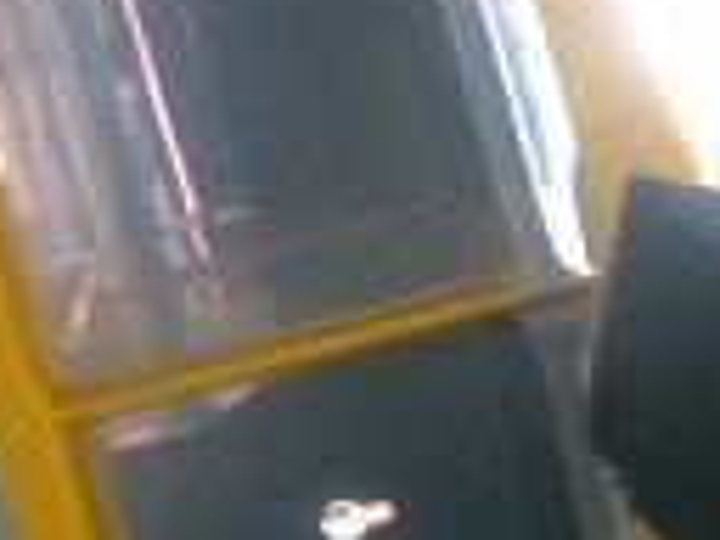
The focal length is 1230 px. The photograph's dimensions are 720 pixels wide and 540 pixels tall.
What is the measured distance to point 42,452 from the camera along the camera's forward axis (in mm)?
189

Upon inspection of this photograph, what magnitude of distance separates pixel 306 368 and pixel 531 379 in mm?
33

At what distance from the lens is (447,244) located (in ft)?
0.628

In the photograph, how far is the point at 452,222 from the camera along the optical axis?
0.191 m

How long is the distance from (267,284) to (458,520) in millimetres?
47

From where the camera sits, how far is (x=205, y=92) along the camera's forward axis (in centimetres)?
18.5

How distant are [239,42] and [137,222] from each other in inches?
1.24

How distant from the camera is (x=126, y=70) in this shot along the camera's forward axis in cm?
18.3

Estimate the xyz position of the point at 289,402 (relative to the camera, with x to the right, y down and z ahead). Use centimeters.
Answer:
(-1.1, 2.0, 19.6)

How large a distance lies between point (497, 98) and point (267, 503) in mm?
72

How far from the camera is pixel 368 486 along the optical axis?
0.200 meters

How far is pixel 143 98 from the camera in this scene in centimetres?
18.5

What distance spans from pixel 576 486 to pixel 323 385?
0.128 feet

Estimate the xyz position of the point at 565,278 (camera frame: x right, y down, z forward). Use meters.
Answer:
(0.027, 0.001, 0.185)

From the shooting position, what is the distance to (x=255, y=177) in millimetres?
188

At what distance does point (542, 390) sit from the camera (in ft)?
0.639

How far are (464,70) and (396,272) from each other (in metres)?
0.032

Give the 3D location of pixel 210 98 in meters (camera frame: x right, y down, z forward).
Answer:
(-0.022, -0.026, 0.186)
